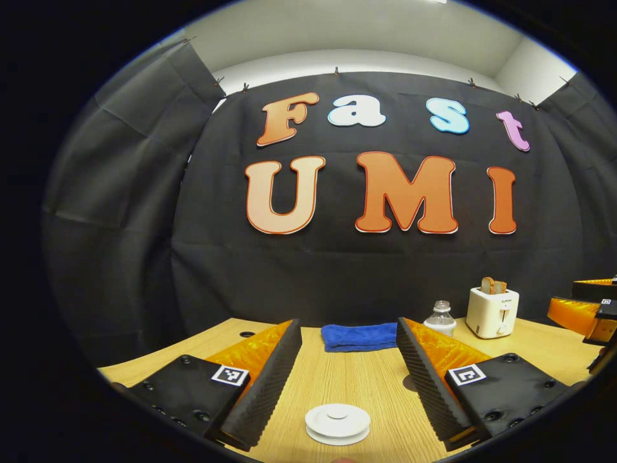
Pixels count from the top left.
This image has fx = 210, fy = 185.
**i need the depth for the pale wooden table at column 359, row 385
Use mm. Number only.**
296

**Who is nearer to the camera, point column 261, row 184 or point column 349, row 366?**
point column 349, row 366

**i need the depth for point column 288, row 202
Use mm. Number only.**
715

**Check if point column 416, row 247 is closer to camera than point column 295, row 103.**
yes

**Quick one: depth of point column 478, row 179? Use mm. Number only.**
519

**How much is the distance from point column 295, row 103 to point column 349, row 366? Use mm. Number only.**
1093

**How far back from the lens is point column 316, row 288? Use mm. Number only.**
667

